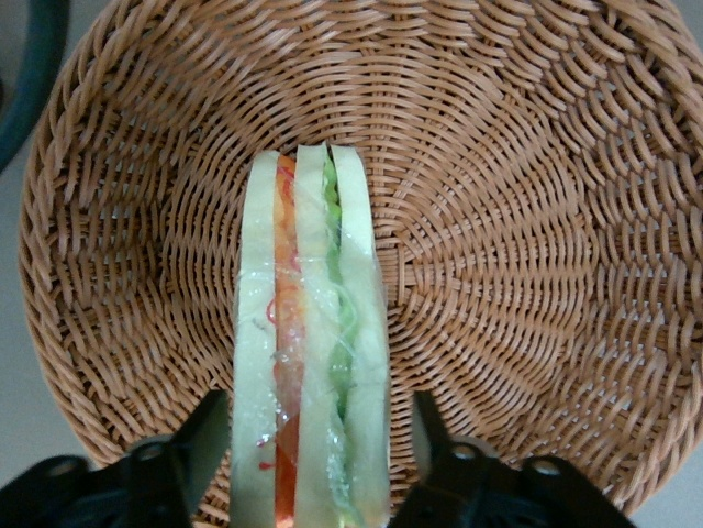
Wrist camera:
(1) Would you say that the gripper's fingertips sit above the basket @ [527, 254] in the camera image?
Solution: no
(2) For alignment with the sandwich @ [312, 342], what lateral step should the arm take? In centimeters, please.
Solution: left 0.1 centimetres
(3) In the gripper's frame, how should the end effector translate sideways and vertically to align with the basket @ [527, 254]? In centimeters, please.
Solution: right 9.6 centimetres; up 5.2 centimetres
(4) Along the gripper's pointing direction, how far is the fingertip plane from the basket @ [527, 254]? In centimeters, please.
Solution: approximately 5.0 centimetres
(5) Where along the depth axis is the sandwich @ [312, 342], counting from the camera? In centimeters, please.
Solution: approximately 13.3 centimetres
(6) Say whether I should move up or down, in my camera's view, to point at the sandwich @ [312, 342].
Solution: up
